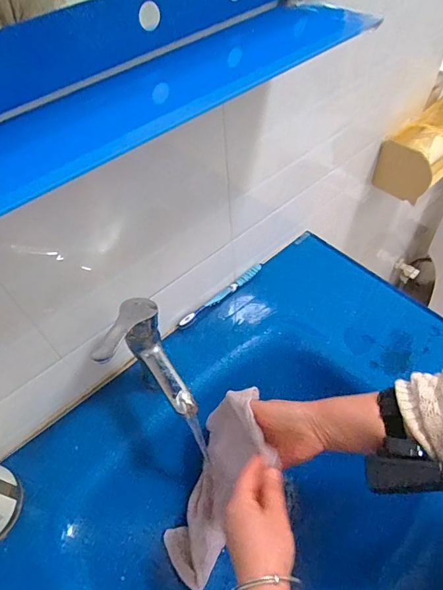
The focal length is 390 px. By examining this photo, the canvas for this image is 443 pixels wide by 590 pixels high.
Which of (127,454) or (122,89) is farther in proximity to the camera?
(127,454)

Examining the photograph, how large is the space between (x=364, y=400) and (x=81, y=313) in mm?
359

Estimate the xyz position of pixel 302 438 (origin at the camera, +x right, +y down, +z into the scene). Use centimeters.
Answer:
(9.4, 16.5, 45.4)

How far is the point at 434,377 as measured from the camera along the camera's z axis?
0.40m

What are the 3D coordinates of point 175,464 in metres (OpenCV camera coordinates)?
(-0.069, 0.251, 0.583)

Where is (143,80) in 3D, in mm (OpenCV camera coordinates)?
(-72, -198, 362)

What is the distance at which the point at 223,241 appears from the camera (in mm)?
609

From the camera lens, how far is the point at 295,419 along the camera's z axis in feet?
1.50

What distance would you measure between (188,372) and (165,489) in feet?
0.56

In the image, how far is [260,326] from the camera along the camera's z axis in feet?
2.17

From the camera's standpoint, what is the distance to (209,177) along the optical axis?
515 millimetres

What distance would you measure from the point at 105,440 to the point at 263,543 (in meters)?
0.29

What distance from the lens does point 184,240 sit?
1.876 ft

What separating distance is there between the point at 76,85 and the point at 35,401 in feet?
1.35

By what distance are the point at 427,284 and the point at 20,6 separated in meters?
1.51

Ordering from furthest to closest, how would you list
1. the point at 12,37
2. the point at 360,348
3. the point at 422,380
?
1. the point at 360,348
2. the point at 422,380
3. the point at 12,37

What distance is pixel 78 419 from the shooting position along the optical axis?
57.1 cm

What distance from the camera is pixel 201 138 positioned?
0.46 meters

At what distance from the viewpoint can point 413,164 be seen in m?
0.77

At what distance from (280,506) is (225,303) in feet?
1.14

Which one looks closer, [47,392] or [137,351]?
[137,351]

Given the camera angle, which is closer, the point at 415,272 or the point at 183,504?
the point at 183,504

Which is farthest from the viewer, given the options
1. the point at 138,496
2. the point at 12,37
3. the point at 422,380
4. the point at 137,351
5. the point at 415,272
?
the point at 415,272
